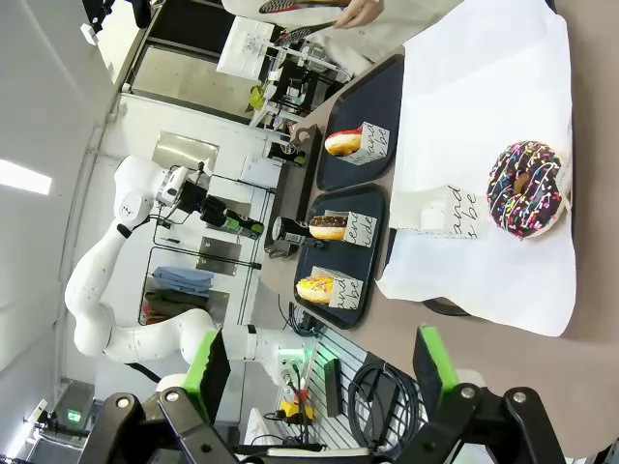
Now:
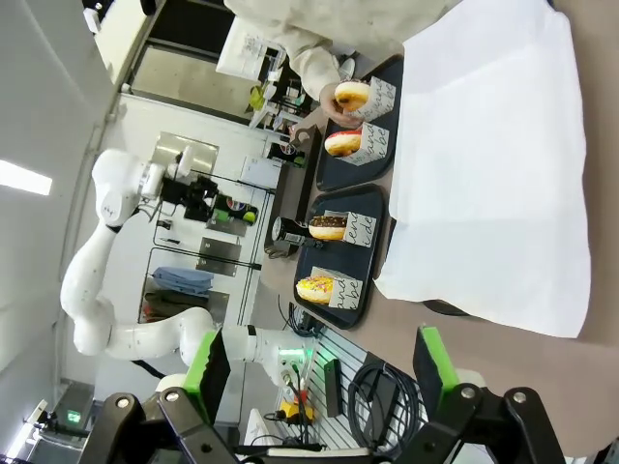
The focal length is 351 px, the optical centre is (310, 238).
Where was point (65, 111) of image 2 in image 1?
[65, 111]
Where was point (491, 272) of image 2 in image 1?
[491, 272]
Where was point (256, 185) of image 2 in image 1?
[256, 184]
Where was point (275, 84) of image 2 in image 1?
[275, 84]
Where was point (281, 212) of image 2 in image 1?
[282, 211]
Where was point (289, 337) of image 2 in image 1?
[289, 337]
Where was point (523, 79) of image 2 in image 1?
[523, 80]
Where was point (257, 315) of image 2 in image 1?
[257, 315]
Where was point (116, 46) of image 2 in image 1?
[116, 47]
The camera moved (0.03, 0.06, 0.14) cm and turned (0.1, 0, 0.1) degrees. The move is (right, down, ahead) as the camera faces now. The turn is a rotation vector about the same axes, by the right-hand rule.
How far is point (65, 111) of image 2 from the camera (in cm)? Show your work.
Match in image 1: (65, 111)
Lens distortion: too large to triangulate
Depth ≈ 257.8 cm
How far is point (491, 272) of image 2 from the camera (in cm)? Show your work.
Match in image 1: (491, 272)
Lens distortion: too large to triangulate
Depth ≈ 33.9 cm
